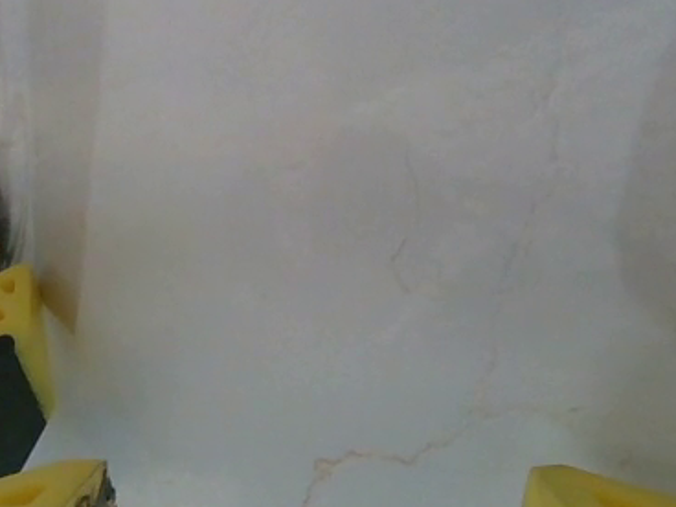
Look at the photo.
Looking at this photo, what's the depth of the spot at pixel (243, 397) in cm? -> Approx. 15.0 cm.
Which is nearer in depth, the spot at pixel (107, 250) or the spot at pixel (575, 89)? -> The spot at pixel (575, 89).
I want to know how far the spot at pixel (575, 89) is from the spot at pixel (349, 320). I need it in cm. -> Approx. 5.4 cm.
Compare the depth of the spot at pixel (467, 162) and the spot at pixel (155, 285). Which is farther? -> The spot at pixel (155, 285).
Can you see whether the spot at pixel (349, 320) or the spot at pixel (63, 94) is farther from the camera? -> The spot at pixel (63, 94).
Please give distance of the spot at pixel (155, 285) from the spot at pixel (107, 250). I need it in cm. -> Approx. 2.1 cm.
